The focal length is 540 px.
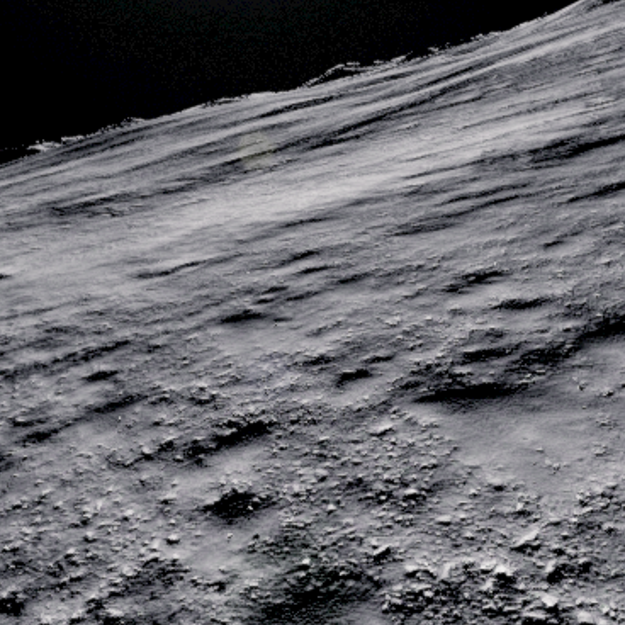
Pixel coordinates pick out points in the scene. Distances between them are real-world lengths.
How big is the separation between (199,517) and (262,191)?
666 inches

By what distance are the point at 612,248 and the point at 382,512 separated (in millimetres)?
5346

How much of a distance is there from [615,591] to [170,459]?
381 cm

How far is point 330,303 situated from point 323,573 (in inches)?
189

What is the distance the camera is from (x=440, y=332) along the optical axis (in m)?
6.67

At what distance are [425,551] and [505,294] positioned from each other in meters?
4.06

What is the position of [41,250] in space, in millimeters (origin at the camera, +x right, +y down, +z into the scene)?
(-10232, -2353, 19464)

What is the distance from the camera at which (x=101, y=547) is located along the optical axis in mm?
4680

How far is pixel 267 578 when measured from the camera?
403cm

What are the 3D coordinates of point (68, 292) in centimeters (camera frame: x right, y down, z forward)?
(-604, -50, 1294)

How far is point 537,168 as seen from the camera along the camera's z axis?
1277 cm

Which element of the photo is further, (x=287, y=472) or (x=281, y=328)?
(x=281, y=328)

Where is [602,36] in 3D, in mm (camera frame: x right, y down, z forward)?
(16618, -16054, 31400)

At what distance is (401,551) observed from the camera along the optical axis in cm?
399

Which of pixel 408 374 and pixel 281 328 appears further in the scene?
pixel 281 328

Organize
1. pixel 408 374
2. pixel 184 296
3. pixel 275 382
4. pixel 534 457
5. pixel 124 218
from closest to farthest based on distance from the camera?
1. pixel 534 457
2. pixel 408 374
3. pixel 275 382
4. pixel 184 296
5. pixel 124 218

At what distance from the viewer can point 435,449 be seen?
15.9 ft

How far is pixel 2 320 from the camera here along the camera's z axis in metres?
12.1

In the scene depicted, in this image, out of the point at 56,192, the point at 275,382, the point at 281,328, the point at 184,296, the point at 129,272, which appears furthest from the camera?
the point at 56,192

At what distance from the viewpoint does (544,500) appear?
13.5ft

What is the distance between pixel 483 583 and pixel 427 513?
25.7 inches

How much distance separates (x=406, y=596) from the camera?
12.1 feet

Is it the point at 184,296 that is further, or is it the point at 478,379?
the point at 184,296
